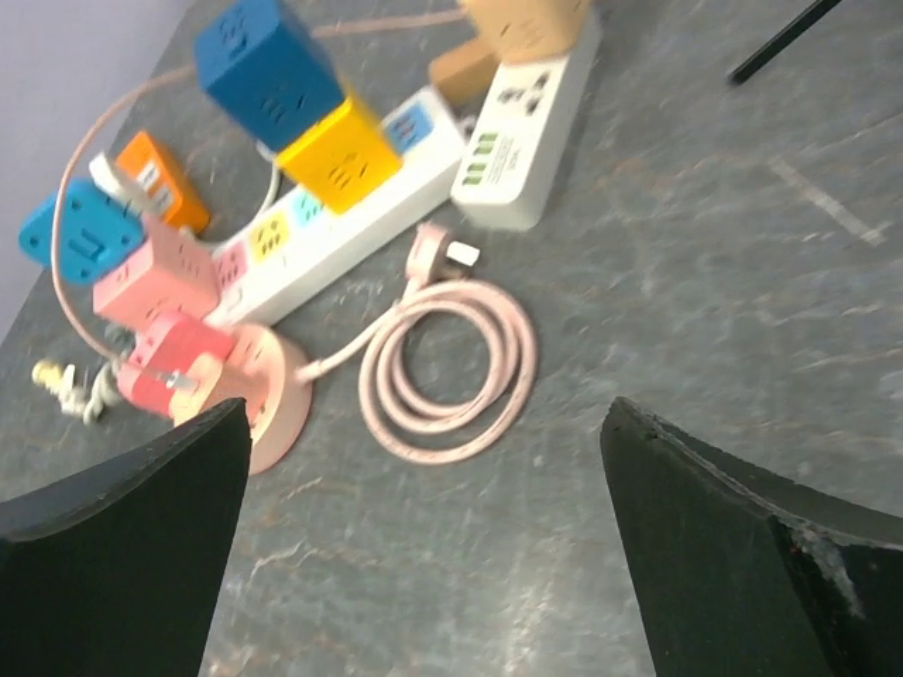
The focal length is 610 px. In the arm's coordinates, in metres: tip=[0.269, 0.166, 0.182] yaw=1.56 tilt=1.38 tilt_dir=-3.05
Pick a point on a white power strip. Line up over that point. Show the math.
White power strip: pixel (536, 92)
Spot straight below the gripper: (607, 521)
Gap right in the image ≈ -0.002 m
Gap up in the image ≈ 0.249 m
Image right, in the arm's axes = (cos(yaw), sin(yaw)) = (cos(1.56), sin(1.56)) = (0.011, 1.000)
Image up, in the arm's axes = (-sin(yaw), cos(yaw)) = (-1.000, 0.011)
Move = gap right * image right + gap up * image up = -0.002 * (0.011, 1.000) + 0.249 * (-1.000, 0.011) = (-0.249, 0.001) m
New position = tip + move = (0.269, 0.166) + (-0.249, 0.001) = (0.020, 0.167) m
Distance to move = sqrt((-0.249)^2 + 0.001^2) = 0.249 m
Lined up before moving (within 0.02 m)? 0.249 >= 0.02, so no
